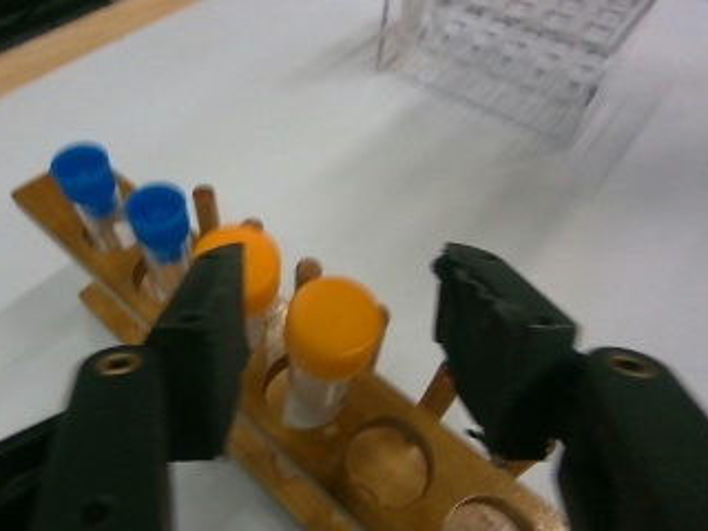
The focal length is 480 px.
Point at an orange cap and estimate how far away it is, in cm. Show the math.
Pixel: (332, 317)
Endpoints: (335, 277), (335, 379)
Apparent span = 379 - 277 = 102 px
Real span ~ 2.2 cm
Depth = focal length * real span / apparent span = 480 * 2.2 / 102 = 10.4 cm
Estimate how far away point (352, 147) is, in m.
0.325
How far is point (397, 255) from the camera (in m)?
0.270
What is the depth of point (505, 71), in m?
0.320
